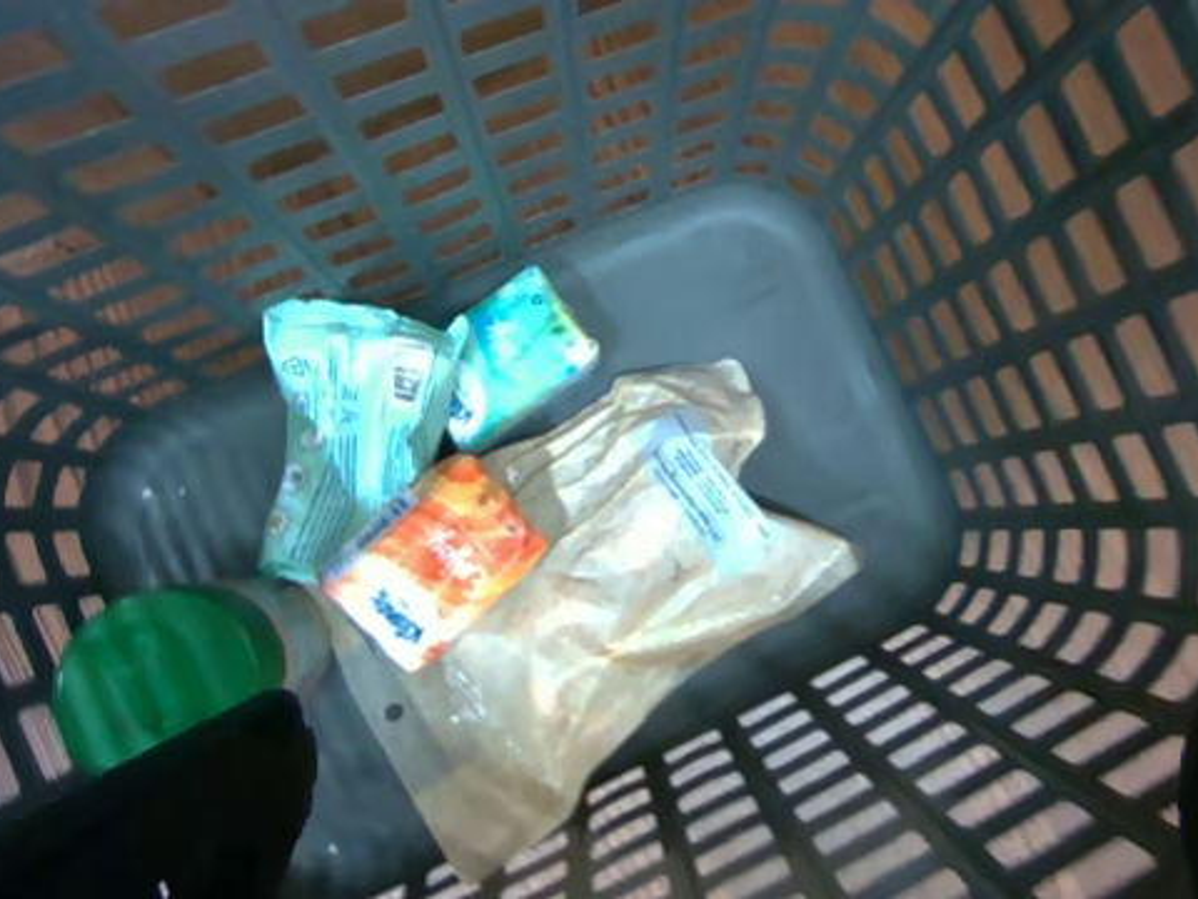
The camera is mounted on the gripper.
- open gripper how much for the orange packet located at [448, 548]? Use inches. No need to be exact. Leave out the unit.
= 3
- Across, is the teal packet located at [532, 353] bigger than 1.5 inches? True or false?
= true
